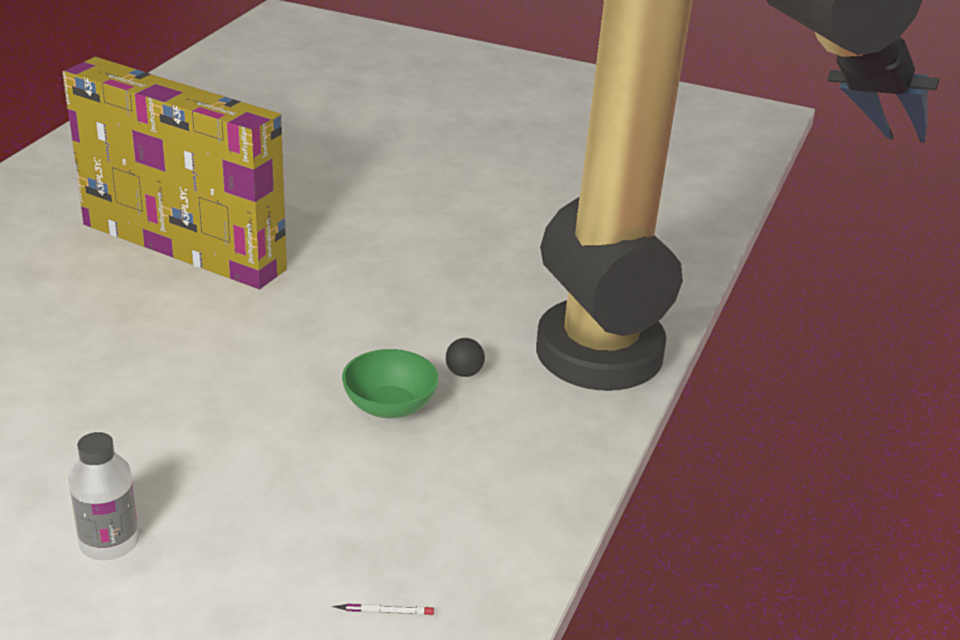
Checking: how far is the bowl @ (390, 382) from the ball @ (465, 357)? -> 0.08 metres
Checking: how far is the box @ (179, 170) from the surface at (558, 29)? -> 3.16 metres
Checking: how far is the surface at (571, 373) from the bottle @ (102, 499)? -> 0.52 metres
Checking: how far is the surface at (48, 407) from the surface at (682, 404)? -> 1.67 metres
Checking: how far is the surface at (216, 209) from the surface at (167, 440)? -> 0.32 metres
